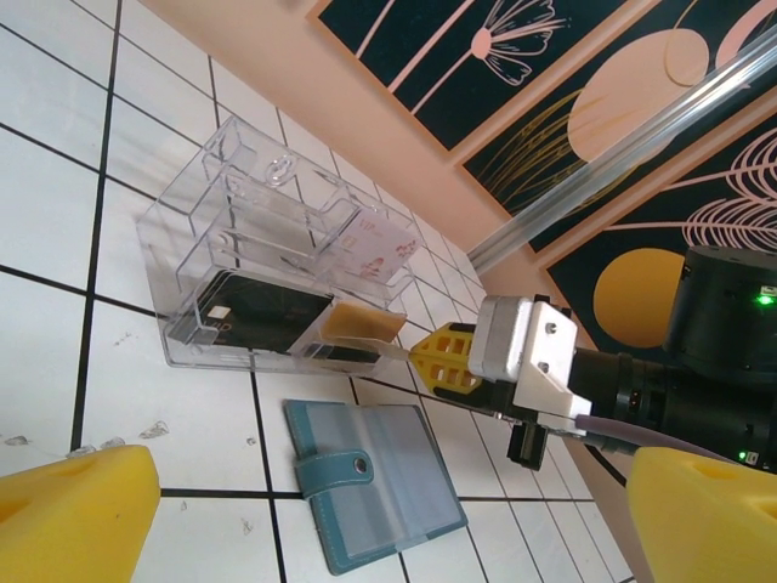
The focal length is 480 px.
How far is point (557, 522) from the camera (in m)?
0.536
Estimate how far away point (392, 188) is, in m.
0.810
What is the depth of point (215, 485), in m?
0.237
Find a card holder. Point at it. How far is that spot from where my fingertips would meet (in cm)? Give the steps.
Where the fingertips would meet: at (393, 469), depth ≈ 9.4 cm
Card holder: at (373, 479), depth ≈ 28.7 cm
Ahead = object depth - fingertip depth = 28.7 - 9.4 = 19.3 cm
Right of the fingertips ≈ -0.9 cm
Down from the fingertips ≈ 7.7 cm
Distance = √(ahead² + right² + down²) = √(19.3² + (-0.9)² + 7.7²) = 20.8 cm
